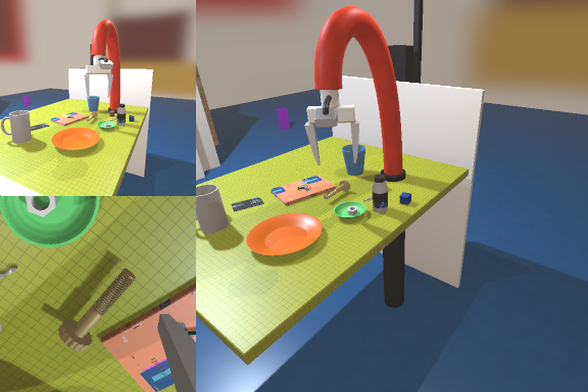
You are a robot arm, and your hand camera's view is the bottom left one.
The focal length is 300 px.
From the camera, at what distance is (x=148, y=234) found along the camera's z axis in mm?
295

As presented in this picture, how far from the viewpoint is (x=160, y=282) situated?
1.061 ft

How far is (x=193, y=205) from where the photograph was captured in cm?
28.2

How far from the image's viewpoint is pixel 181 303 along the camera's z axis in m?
0.327

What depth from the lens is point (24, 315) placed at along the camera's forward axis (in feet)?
1.106

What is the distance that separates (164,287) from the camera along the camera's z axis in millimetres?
327
